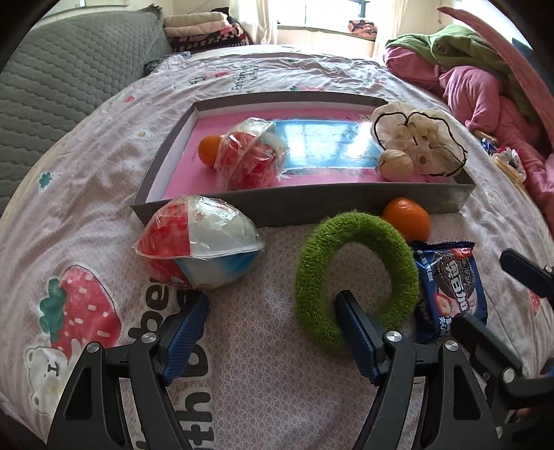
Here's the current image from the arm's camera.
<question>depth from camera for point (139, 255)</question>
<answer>About 3.7 inches</answer>
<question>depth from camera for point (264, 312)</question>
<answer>About 4.5 inches</answer>
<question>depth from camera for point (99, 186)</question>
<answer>About 7.4 inches</answer>
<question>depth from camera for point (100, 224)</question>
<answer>About 6.4 inches</answer>
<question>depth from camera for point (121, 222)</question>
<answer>About 6.5 inches</answer>
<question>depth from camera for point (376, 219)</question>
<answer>About 4.4 inches</answer>
